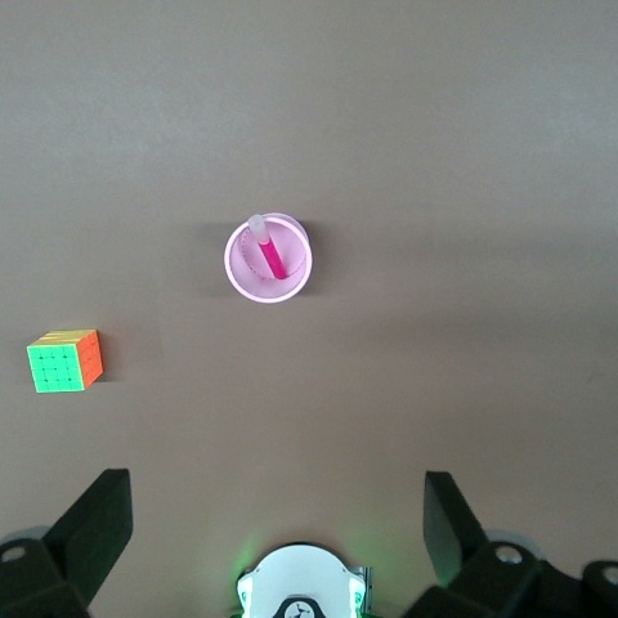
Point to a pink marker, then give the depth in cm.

column 272, row 255, 54.7 centimeters

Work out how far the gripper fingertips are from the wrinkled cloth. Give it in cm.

This photo doesn't show any wrinkled cloth.

